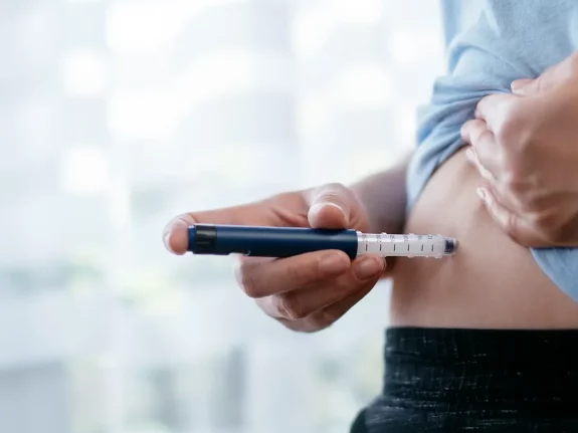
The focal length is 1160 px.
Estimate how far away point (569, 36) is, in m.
0.611
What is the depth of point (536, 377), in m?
0.572
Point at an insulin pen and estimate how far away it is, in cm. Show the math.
Position in the image: (311, 242)
Edge pixels: (188, 238), (457, 244)
Apparent span = sqrt((457 - 188)^2 + (244 - 238)^2) = 269 px
Real span ≈ 13.7 cm
Depth = focal length * real span / apparent span = 1160 * 13.7 / 269 = 59.1 cm
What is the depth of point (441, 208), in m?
0.657
